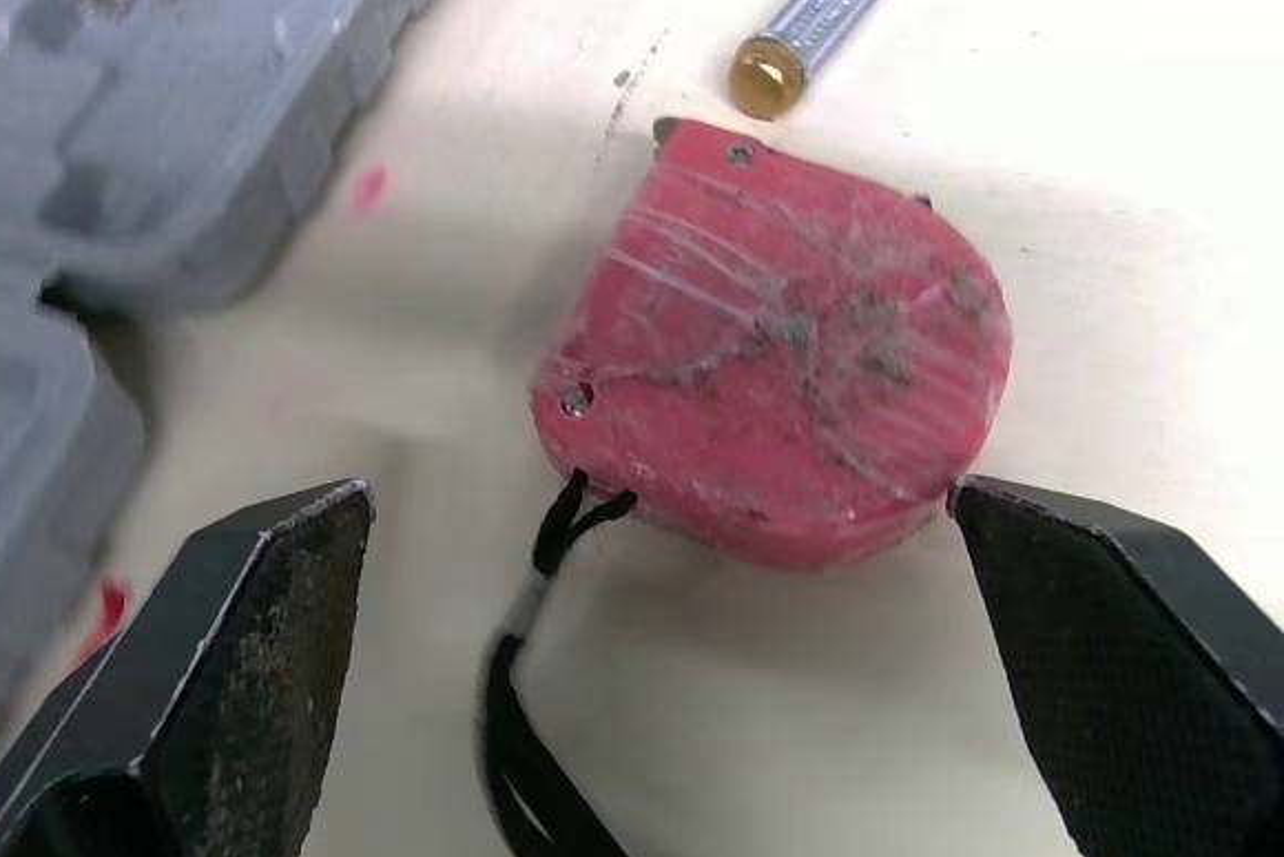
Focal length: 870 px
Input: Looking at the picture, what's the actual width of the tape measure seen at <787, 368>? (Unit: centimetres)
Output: Around 5.4 centimetres.
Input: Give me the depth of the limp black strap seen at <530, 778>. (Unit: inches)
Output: Around 4.0 inches.
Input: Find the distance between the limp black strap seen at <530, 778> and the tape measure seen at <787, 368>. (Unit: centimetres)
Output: Around 5.9 centimetres.
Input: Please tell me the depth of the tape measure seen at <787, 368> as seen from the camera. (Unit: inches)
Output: Around 4.3 inches.
